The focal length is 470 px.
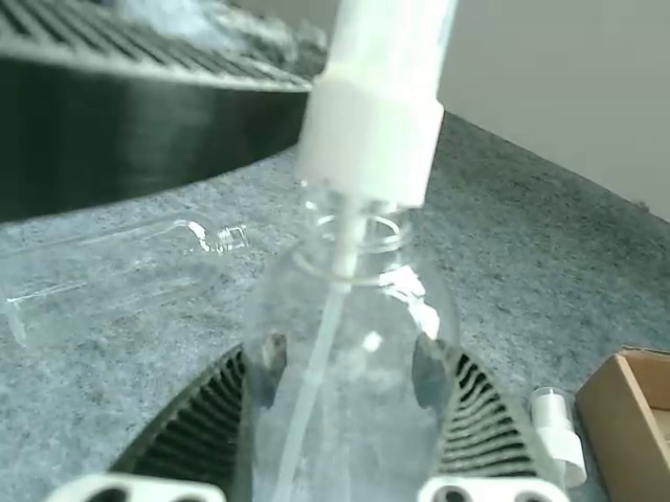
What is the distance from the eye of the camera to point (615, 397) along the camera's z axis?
8.98 inches

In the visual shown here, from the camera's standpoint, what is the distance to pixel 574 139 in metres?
0.438

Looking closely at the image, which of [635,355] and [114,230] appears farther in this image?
[114,230]

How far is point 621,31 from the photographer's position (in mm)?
380

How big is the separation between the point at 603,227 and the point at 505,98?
153mm

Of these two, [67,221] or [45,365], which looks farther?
[67,221]

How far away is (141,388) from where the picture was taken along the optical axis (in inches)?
8.37

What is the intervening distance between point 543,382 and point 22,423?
0.255m

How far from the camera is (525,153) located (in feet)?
1.519

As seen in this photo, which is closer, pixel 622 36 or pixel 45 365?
pixel 45 365

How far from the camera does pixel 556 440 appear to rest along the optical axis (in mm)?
219

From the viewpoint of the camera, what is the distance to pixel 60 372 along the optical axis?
0.209 meters

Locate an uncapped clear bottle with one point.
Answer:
(116, 274)

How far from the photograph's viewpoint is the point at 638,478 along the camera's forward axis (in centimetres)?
20.4

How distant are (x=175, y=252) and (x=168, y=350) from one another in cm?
6.7

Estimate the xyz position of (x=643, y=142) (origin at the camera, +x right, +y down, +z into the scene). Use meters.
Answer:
(0.255, -0.094, 0.410)

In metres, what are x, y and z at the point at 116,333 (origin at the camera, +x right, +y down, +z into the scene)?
(-0.112, 0.039, 0.229)
